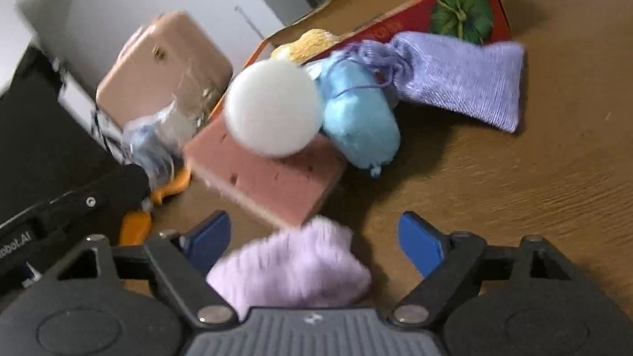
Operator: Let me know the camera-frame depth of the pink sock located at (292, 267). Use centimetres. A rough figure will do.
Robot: Approximately 18 cm
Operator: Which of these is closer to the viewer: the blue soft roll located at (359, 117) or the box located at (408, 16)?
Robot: The blue soft roll
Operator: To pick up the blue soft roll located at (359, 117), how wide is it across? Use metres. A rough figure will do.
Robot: Approximately 0.04 m
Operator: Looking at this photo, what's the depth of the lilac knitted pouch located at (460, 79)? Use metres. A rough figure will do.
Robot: Approximately 0.21 m
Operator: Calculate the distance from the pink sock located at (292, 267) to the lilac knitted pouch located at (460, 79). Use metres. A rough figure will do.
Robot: Approximately 0.16 m
